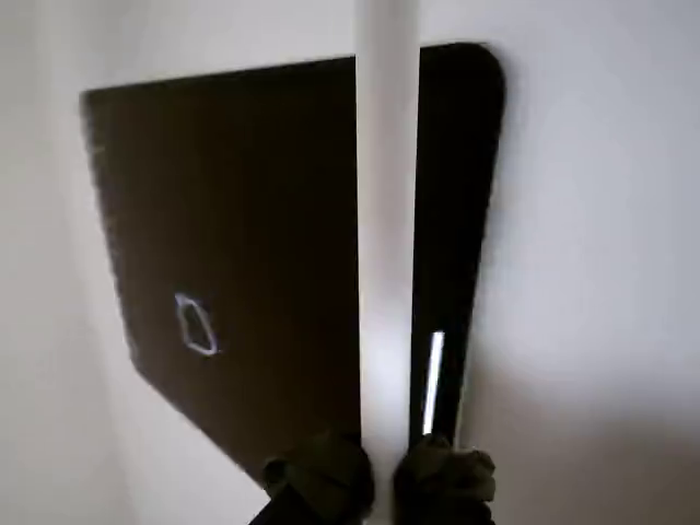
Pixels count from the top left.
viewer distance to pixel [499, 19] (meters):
0.08
